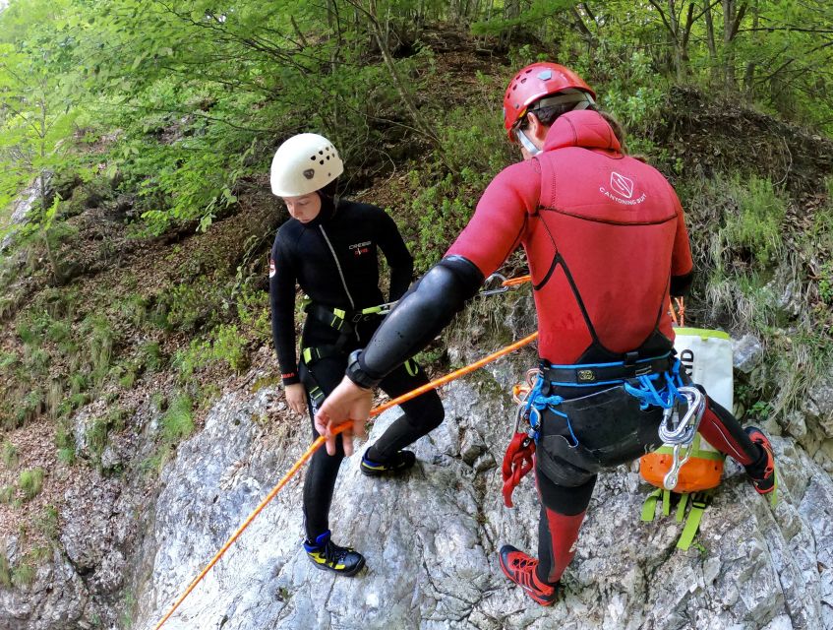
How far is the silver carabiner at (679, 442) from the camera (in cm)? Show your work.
Edges: (694, 386), (664, 488)
Physical size ≈ 40.2 cm
Apparent size = √((694 - 664)² + (488 - 386)²) = 106 px
Focal length ≈ 550 px
Depth = focal length × physical size / apparent size = 550 × 40.2 / 106 = 208.6 cm
